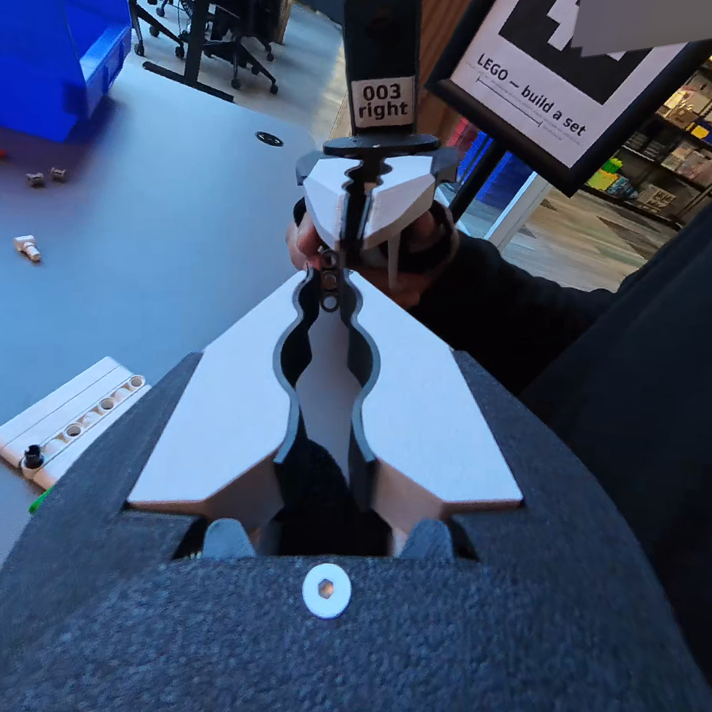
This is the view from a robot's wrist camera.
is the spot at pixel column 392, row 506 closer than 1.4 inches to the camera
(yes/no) No
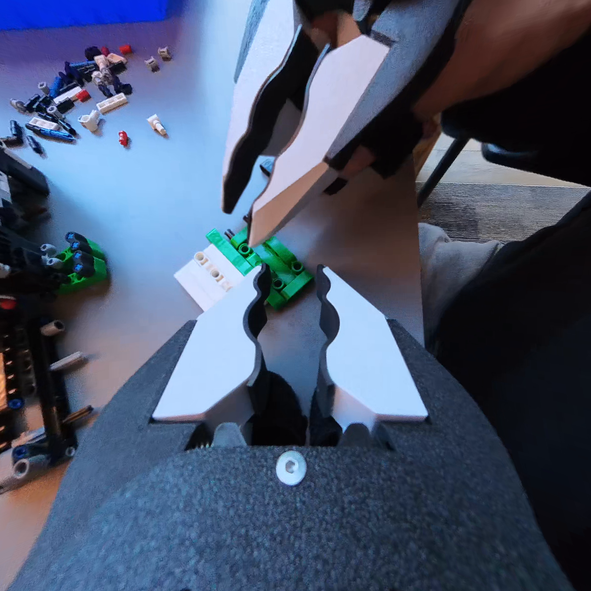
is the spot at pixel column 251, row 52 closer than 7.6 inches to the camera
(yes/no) Yes
